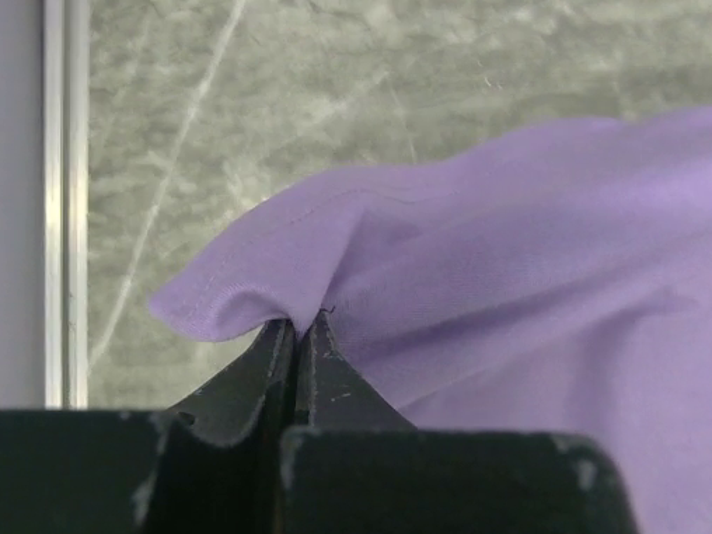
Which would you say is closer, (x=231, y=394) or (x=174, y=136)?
(x=231, y=394)

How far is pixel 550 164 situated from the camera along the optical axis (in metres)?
0.23

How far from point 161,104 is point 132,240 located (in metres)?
0.07

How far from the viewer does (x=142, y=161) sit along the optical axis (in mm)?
284

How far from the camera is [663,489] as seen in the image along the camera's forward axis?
241 millimetres

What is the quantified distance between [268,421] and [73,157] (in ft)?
0.87

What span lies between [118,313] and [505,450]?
0.29m

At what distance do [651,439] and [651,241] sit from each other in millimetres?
86

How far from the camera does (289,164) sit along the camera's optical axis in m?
0.28

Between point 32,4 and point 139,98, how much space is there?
99mm

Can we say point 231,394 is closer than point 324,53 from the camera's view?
Yes

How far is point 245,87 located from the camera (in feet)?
0.92

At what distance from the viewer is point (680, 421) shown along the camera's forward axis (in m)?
0.23

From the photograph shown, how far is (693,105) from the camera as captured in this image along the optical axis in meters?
0.27

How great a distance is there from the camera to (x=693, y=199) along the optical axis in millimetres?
199

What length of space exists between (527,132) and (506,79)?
0.05 meters

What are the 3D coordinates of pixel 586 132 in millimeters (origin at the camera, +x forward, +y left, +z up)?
(240, -99, 58)

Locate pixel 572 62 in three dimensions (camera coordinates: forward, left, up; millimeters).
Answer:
(273, -107, 101)

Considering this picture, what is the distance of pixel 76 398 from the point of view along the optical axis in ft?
0.95

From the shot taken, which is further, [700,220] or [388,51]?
[388,51]

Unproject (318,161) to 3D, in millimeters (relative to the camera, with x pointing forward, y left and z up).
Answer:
(281, 19, 54)

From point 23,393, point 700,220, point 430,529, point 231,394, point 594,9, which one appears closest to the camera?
point 430,529

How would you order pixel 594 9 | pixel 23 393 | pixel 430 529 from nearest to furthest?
pixel 430 529 < pixel 594 9 < pixel 23 393
